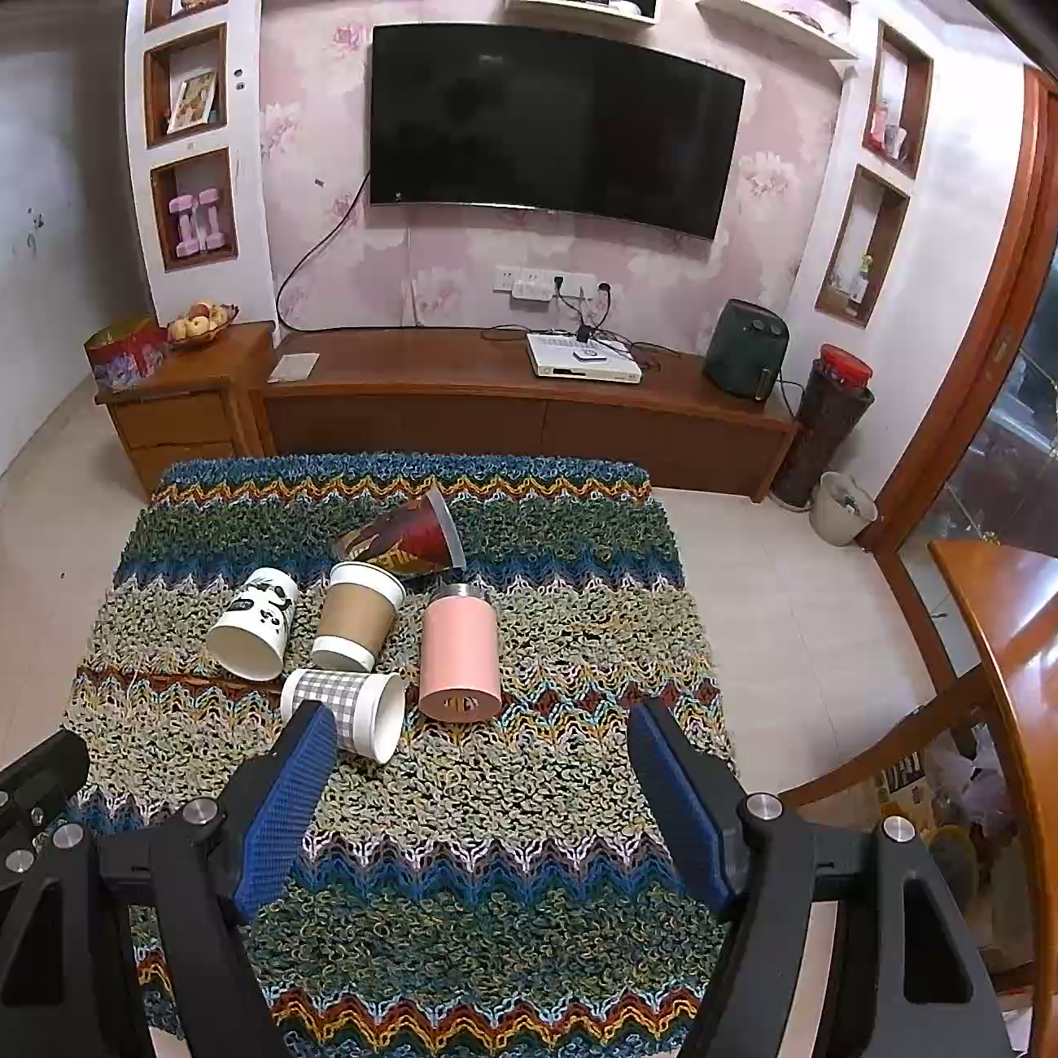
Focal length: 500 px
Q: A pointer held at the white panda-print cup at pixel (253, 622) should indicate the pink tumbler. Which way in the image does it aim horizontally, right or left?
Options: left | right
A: right
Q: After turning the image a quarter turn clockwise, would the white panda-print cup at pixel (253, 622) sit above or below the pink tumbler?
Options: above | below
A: above
